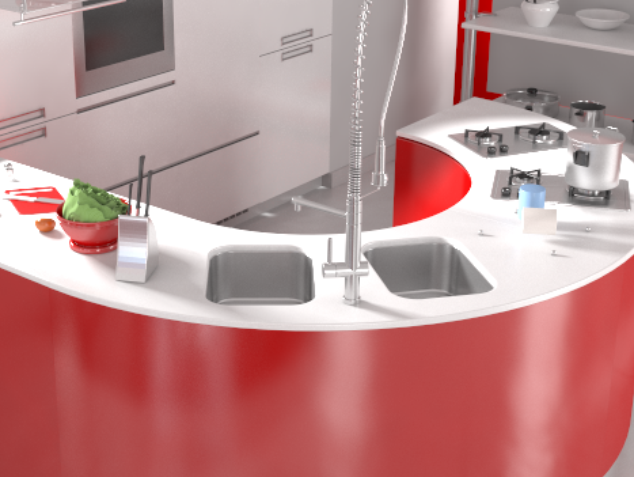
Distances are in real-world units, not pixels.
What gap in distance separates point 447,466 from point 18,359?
131cm

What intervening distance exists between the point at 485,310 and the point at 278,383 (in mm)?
591

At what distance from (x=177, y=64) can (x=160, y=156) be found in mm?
426

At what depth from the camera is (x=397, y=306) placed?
10.8 feet

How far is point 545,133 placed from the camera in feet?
15.2

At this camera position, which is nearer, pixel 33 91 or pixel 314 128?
pixel 33 91

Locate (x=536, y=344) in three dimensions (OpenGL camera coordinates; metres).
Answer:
(0.62, -0.30, -3.43)

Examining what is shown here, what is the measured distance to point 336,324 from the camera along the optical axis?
10.5 feet

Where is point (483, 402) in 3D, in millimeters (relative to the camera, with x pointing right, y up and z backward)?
(465, -457, -3407)

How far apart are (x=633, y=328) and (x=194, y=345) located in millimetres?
1476

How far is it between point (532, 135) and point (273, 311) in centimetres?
178

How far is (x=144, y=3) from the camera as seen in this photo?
16.8ft

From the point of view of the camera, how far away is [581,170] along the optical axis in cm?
401

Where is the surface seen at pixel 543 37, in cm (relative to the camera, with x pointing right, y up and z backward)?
(113, 101, -604)

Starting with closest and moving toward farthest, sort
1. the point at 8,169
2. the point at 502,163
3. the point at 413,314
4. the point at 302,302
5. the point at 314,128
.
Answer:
the point at 413,314, the point at 302,302, the point at 8,169, the point at 502,163, the point at 314,128

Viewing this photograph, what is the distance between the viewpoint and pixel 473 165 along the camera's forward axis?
4.36 metres

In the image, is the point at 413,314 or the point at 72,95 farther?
the point at 72,95

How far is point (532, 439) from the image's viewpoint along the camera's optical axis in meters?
3.56

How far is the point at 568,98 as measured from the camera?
670 centimetres

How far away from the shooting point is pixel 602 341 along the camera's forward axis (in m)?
3.66

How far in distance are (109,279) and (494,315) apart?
1084mm

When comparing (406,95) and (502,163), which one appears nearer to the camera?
(502,163)

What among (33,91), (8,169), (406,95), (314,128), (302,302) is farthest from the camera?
(406,95)
